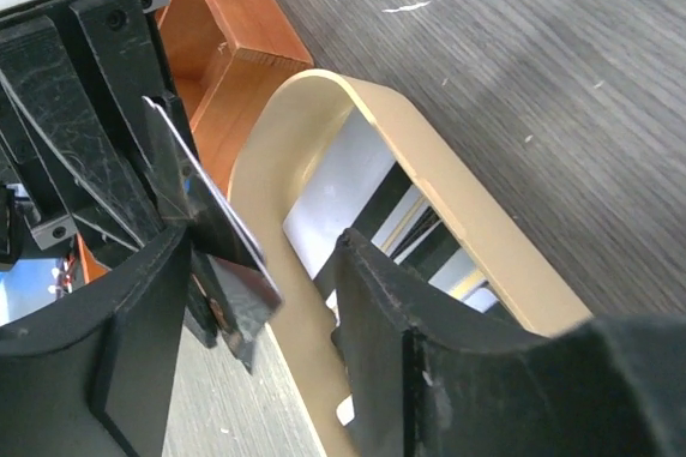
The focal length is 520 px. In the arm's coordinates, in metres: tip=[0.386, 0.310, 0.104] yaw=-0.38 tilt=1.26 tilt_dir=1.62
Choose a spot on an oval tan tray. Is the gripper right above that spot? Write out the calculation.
Oval tan tray: pixel (308, 108)
Where the gripper would land: (413, 244)
Error right in the image: about -0.048 m
Error up in the image: about 0.064 m
Image right, in the arm's axes = (cos(yaw), sin(yaw)) = (cos(-0.38), sin(-0.38)) = (0.929, -0.371)
Image up, in the arm's axes = (-sin(yaw), cos(yaw)) = (0.371, 0.929)
Move = error right * image right + error up * image up = -0.048 * (0.929, -0.371) + 0.064 * (0.371, 0.929) = (-0.021, 0.077) m
Target = tip + move = (0.386, 0.310) + (-0.021, 0.077) = (0.365, 0.387) m
Length of the move = sqrt((-0.021)^2 + 0.077^2) = 0.080 m
Lined up (within 0.02 m)? 0.080 >= 0.02, so no
